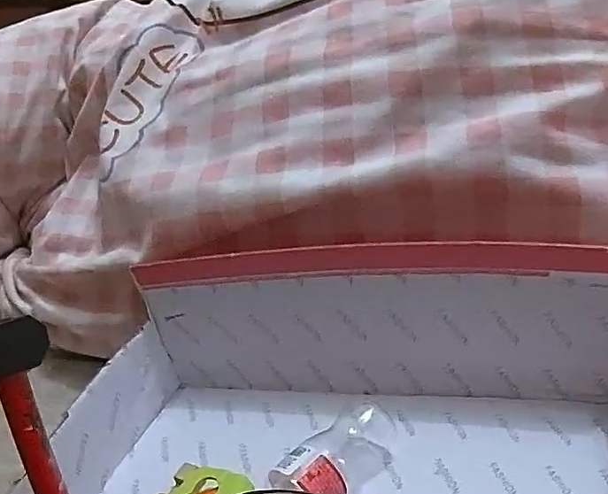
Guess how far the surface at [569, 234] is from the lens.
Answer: 253 millimetres.
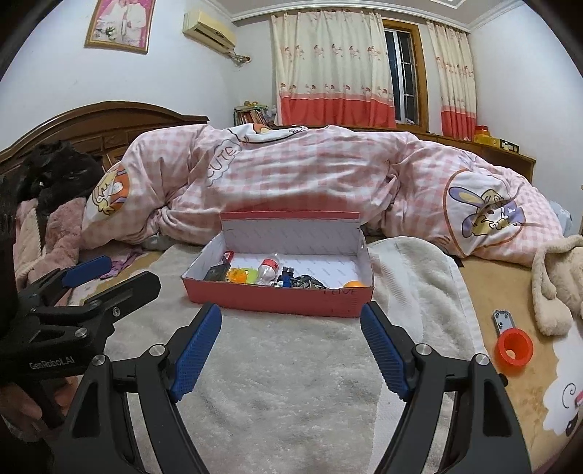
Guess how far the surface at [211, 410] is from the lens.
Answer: 169 millimetres.
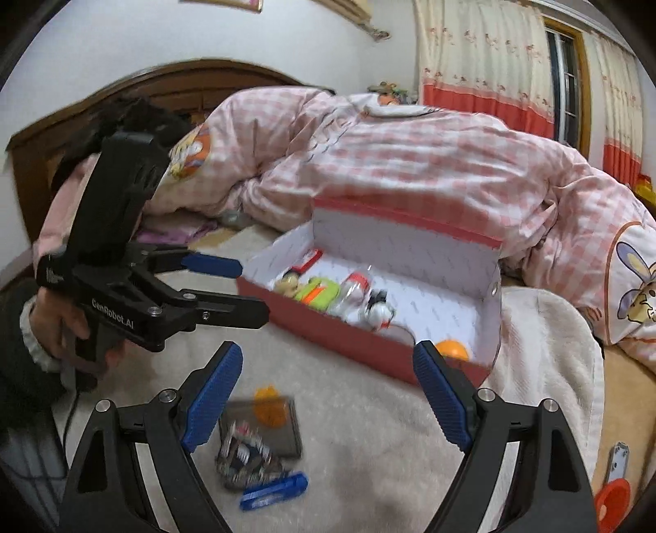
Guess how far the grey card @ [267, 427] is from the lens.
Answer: 158 millimetres.
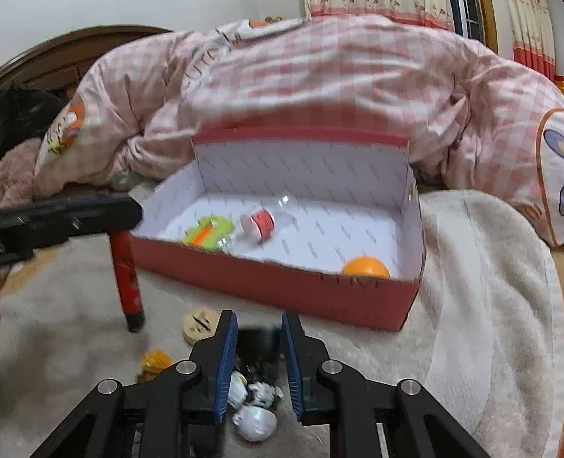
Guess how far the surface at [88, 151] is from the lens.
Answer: 392 millimetres.
